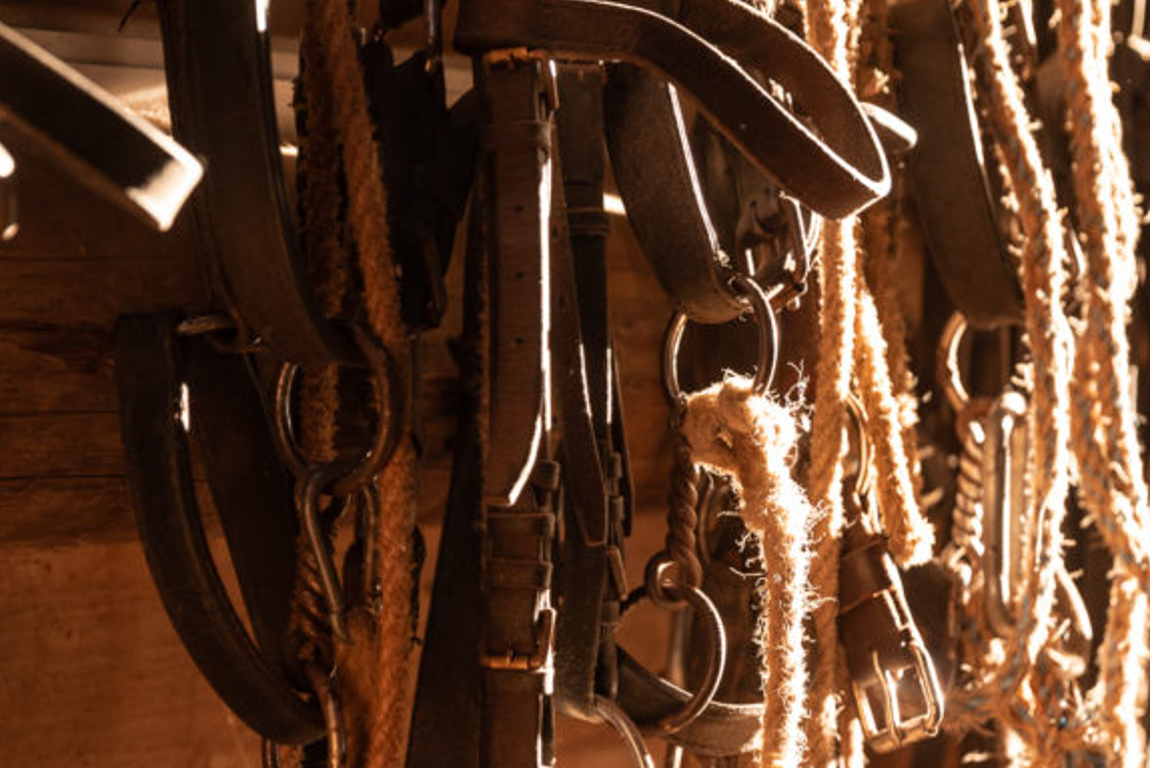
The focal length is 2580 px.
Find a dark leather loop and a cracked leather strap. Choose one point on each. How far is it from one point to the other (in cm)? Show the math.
Dark leather loop: pixel (700, 69), depth ≈ 96.7 cm
Cracked leather strap: pixel (584, 414), depth ≈ 103.4 cm
Offset across the image ≈ 13.2 cm
Depth offset = 103.4 - 96.7 = 6.7 cm
Straight-line distance = √(offset across the image² + depth offset²) = √(13.2² + 6.7²) = 14.8 cm
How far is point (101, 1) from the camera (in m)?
1.168
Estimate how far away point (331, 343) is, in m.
0.991
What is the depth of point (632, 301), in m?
1.340
